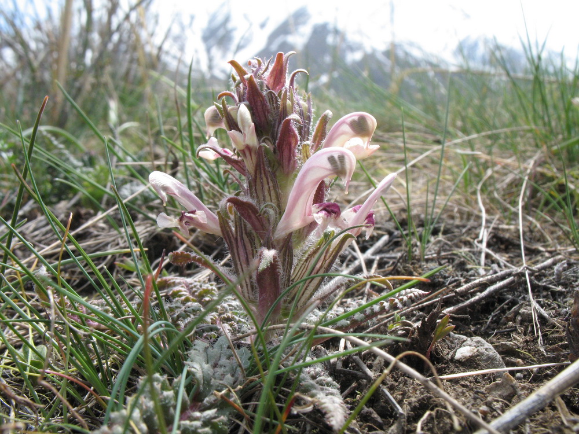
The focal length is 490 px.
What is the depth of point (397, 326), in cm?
13.2
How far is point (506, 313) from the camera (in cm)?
14.5
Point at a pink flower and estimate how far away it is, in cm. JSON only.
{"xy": [311, 183], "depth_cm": 12.0}
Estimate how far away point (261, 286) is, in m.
0.13
